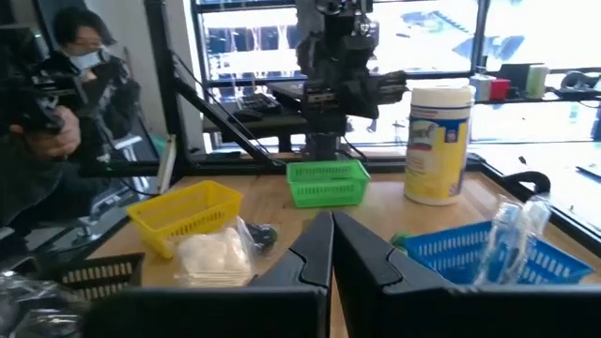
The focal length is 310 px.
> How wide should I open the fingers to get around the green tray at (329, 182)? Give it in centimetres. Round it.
I'd say 14 centimetres.
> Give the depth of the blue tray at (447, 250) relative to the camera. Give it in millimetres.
Somewhere near 378 millimetres.
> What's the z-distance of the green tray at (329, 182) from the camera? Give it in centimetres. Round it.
Around 55 centimetres.
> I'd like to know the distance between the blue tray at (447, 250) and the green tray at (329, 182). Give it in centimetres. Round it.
Roughly 24 centimetres in a straight line.
